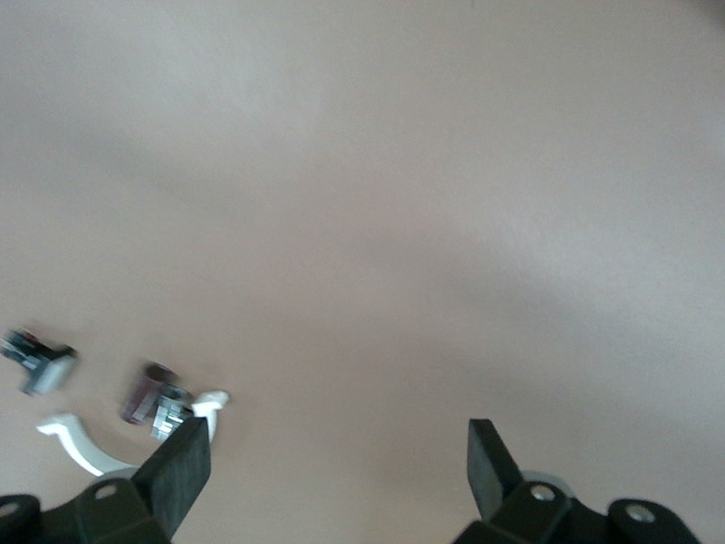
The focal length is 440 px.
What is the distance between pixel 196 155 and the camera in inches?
16.45

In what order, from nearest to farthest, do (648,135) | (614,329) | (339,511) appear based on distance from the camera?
(648,135), (614,329), (339,511)

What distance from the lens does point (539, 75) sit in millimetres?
405

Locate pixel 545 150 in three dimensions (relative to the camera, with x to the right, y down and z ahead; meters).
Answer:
(0.173, -0.122, 0.422)

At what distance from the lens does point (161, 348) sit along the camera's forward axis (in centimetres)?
46.5

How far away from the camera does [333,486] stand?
51.2 cm

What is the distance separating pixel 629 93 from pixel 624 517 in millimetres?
433

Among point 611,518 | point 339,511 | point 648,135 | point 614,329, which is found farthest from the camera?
point 339,511

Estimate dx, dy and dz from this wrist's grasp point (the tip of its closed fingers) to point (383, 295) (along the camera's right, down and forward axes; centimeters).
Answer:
(2.8, -4.3, 29.2)

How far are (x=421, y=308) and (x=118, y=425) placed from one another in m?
0.36

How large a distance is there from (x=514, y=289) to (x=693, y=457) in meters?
0.31

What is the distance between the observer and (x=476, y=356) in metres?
0.47

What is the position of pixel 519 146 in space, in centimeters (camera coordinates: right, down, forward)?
(14.8, -12.5, 42.1)

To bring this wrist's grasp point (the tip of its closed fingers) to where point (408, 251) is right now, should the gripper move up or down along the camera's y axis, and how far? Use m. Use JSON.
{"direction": "up", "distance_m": 0.088}

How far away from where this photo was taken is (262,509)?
518 millimetres

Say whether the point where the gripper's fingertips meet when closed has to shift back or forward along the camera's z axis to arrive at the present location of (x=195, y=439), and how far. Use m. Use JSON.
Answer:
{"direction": "back", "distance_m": 0.025}

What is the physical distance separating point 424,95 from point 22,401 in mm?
533

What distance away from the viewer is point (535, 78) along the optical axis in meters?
0.41

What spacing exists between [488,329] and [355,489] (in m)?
0.24

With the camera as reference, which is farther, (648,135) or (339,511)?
(339,511)

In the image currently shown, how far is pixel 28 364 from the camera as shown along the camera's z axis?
44.6 cm

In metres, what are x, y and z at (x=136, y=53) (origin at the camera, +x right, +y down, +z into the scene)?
(-0.208, -0.203, 0.395)

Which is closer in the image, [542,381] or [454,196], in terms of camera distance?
[454,196]

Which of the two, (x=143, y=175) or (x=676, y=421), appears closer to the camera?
(x=143, y=175)

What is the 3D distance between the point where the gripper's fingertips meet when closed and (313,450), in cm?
36.5

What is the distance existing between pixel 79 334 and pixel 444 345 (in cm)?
38.7

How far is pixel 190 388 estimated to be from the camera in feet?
1.57
